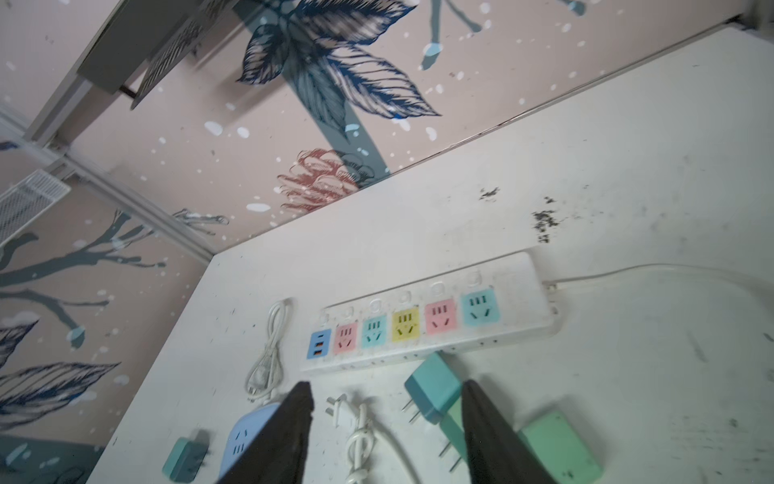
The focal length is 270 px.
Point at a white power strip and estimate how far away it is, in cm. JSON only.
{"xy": [418, 323], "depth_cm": 30.0}
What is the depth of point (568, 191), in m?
0.336
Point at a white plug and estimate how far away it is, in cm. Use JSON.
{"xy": [341, 410], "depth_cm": 29.2}
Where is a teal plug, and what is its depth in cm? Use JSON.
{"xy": [431, 393], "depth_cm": 25.5}
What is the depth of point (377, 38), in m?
0.440
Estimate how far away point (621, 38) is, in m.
0.408
